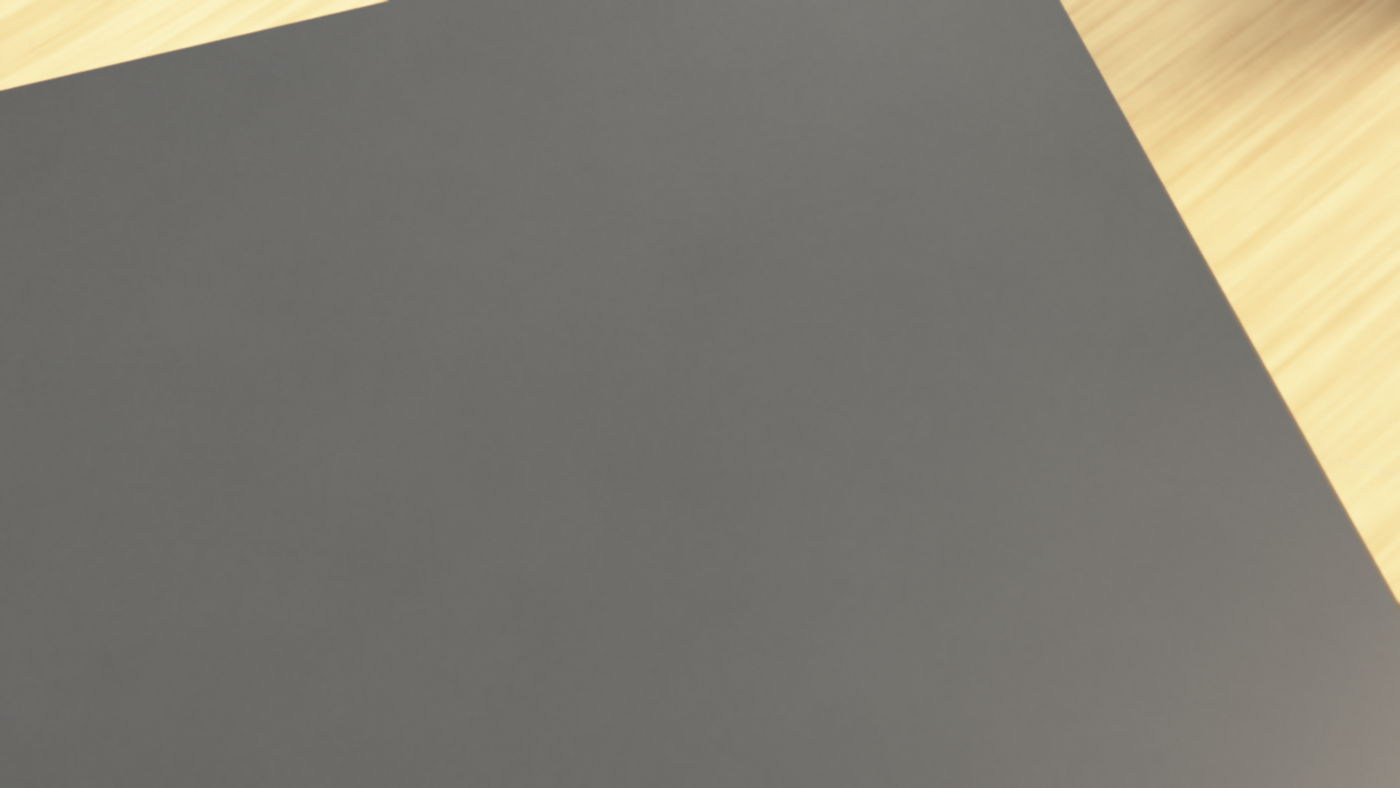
pixel column 1188, row 631 observed depth: 0.24 m
pixel column 38, row 387 depth from viewpoint: 0.26 m
depth at pixel column 1072, row 10: 0.34 m
pixel column 1301, row 477 camera range: 0.25 m
pixel column 1188, row 631 distance from pixel column 334, row 129: 0.12 m
